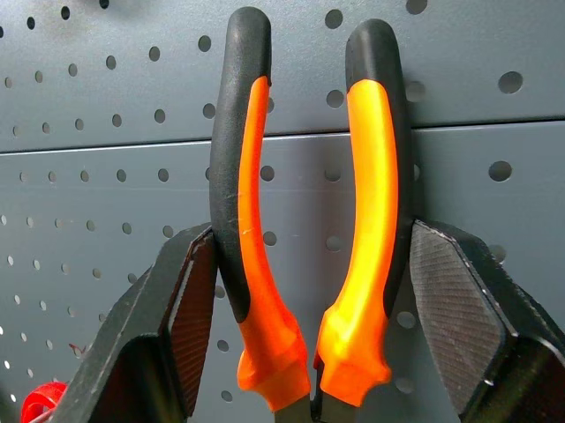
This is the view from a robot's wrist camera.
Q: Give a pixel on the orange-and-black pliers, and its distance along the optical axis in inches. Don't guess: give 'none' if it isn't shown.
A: [371, 203], 3 inches
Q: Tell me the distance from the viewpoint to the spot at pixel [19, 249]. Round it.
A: 9 inches.
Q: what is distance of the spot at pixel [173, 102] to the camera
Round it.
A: 6 inches.
